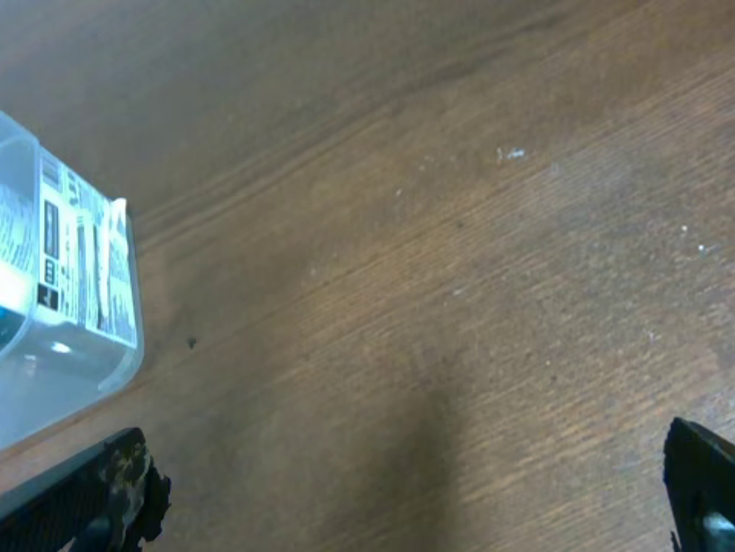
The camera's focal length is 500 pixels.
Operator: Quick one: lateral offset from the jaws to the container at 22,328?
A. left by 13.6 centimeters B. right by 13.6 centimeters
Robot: A. left by 13.6 centimeters
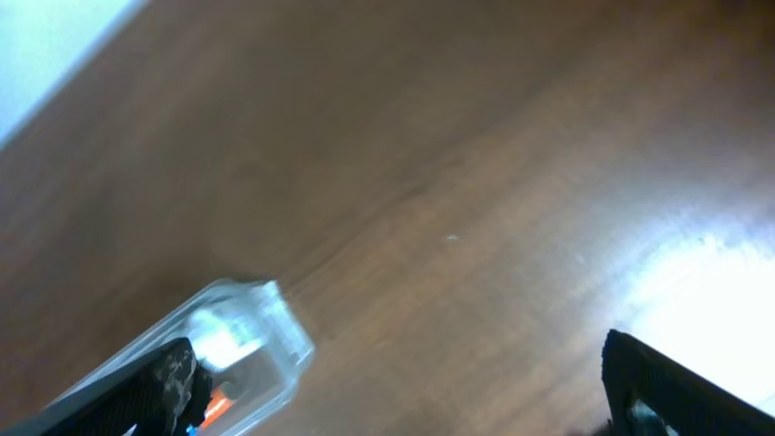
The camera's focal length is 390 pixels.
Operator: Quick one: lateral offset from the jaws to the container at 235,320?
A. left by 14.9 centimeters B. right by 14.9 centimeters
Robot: A. left by 14.9 centimeters
